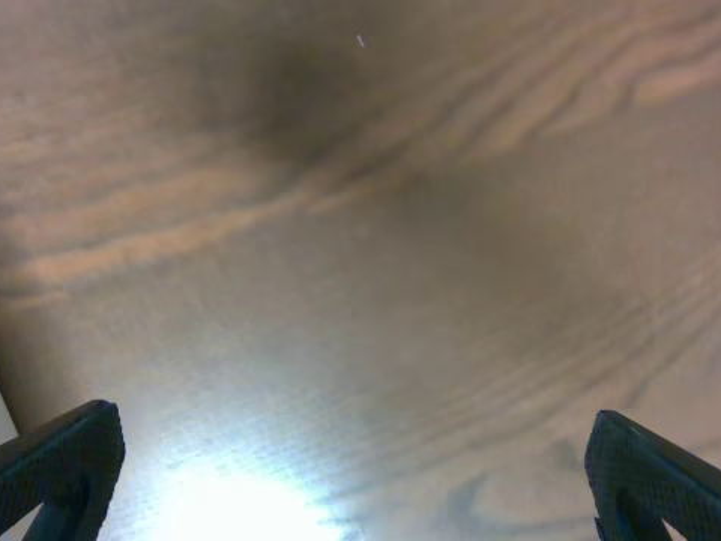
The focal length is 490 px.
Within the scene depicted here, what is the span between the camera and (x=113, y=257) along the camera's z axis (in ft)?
0.876

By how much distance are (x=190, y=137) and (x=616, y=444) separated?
258 millimetres

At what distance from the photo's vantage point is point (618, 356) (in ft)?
1.012

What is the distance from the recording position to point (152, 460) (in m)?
0.265

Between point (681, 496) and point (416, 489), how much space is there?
23.0 centimetres

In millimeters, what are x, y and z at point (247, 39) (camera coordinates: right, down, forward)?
(-67, -136, 283)

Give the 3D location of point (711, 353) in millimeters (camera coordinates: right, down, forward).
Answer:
(226, 54, 318)

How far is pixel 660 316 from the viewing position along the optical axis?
1.029 ft

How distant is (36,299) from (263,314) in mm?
123

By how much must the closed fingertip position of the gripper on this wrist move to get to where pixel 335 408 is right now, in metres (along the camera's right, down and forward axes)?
(-0.012, 0.045, 0.187)

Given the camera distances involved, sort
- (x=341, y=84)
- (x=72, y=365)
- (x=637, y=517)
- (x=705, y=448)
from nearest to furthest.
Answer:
1. (x=637, y=517)
2. (x=72, y=365)
3. (x=341, y=84)
4. (x=705, y=448)

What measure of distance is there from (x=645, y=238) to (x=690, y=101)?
3.85 inches

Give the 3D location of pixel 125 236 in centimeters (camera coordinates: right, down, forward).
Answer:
(-13.2, -1.9, 26.8)

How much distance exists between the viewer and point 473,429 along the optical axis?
29.3 centimetres

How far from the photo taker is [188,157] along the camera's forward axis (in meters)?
0.275

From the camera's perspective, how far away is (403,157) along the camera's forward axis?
294mm

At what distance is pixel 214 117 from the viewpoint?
0.278 m

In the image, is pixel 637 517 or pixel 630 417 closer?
pixel 637 517

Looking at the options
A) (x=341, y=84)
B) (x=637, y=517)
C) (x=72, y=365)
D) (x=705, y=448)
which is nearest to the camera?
(x=637, y=517)

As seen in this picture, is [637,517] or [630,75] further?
[630,75]

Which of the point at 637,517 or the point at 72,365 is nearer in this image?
the point at 637,517

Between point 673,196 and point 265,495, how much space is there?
31.4 centimetres

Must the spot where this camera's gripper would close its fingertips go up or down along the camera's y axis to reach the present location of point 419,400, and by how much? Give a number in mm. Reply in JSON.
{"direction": "down", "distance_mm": 42}

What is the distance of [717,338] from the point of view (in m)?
0.319

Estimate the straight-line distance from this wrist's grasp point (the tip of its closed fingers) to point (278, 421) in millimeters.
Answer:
194

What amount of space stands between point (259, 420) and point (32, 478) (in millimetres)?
215

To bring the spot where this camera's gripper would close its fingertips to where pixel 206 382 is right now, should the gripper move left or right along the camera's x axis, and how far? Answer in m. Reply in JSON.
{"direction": "left", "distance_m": 0.084}
